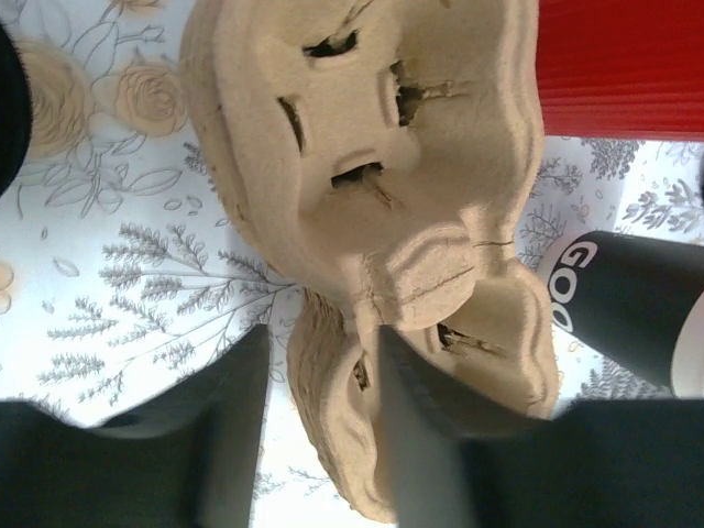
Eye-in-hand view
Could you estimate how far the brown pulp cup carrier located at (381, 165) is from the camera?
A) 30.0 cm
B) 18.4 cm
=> B)
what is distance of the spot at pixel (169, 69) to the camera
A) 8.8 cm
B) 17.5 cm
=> B)
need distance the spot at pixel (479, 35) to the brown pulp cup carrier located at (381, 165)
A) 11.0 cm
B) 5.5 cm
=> B)
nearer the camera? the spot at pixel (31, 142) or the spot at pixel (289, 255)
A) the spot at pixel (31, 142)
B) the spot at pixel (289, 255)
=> B)
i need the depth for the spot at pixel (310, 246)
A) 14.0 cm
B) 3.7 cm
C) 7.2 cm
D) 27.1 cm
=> A)
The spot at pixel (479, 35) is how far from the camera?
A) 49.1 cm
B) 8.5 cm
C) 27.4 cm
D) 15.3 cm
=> D)
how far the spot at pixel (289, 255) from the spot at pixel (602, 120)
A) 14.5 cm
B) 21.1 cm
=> A)
